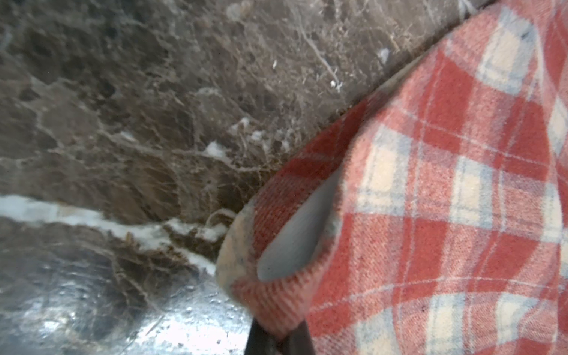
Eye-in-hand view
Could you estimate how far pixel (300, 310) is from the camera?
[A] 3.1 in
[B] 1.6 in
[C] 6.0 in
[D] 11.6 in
A

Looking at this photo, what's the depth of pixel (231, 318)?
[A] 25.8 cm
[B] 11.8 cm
B

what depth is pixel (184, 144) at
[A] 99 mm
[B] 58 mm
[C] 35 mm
A

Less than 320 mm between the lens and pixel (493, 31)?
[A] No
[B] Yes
B

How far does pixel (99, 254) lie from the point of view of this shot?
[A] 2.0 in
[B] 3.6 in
B

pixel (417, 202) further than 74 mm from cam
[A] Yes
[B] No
A

